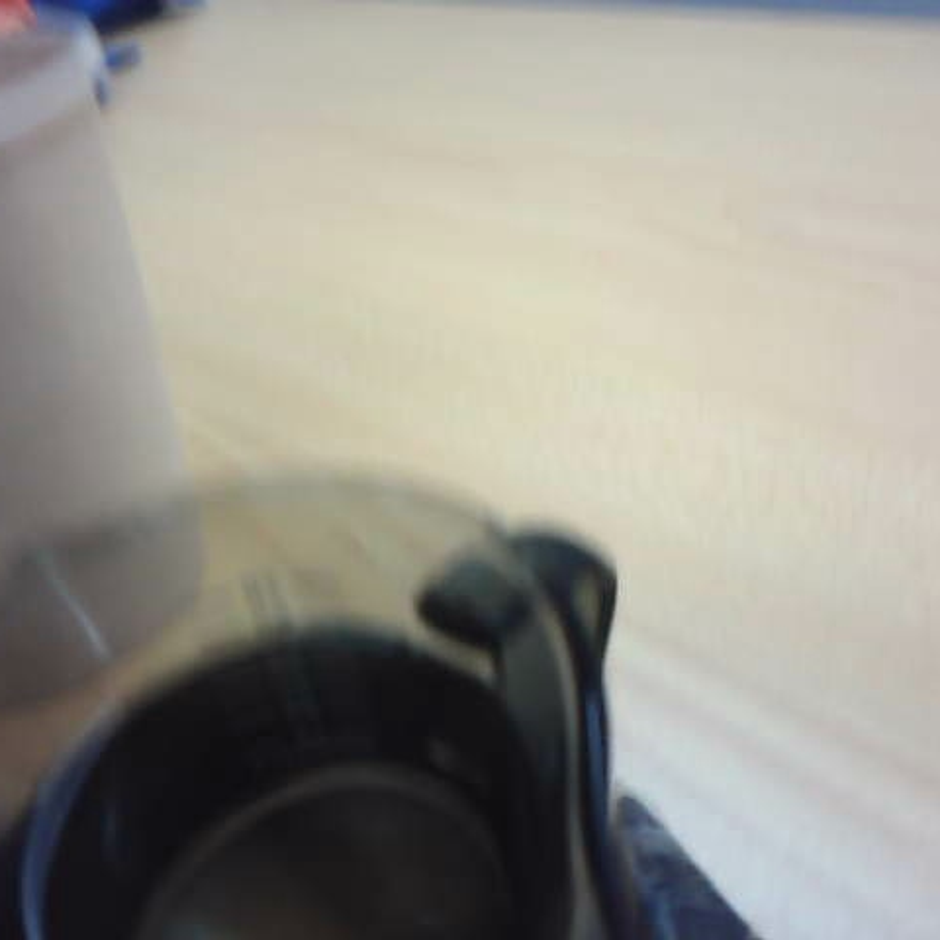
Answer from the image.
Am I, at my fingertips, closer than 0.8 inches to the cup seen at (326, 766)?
No
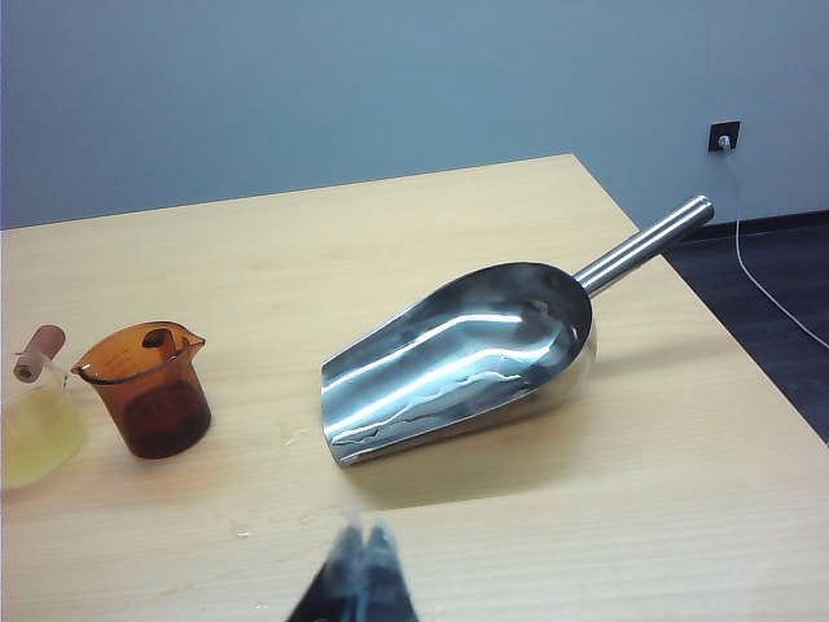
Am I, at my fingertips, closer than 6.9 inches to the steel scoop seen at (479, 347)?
No
